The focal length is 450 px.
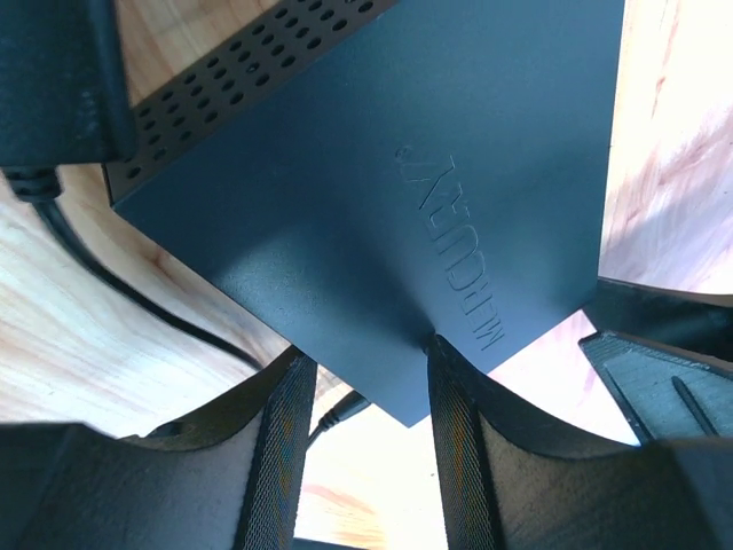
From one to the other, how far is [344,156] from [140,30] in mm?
39

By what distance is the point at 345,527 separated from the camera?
0.351 metres

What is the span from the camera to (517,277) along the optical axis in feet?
0.469

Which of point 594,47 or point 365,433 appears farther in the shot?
point 365,433

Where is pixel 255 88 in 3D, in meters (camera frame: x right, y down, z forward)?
(-0.018, -0.029, 0.068)

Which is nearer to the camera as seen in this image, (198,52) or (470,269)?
(198,52)

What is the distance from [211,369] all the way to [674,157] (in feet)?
0.678

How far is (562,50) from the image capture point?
0.086 meters

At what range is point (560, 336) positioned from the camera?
0.284 metres

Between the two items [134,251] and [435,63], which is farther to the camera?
[134,251]

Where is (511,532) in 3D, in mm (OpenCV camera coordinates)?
(19, 35, 62)

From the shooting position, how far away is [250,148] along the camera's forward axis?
7.1 centimetres

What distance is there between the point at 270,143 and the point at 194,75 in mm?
21

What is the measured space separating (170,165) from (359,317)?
0.208 feet

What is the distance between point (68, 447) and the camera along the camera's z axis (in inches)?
1.28

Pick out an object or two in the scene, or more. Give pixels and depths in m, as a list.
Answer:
- black plug (339,408): 0.174 m

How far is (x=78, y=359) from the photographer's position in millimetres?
115

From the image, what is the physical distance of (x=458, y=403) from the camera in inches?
3.64
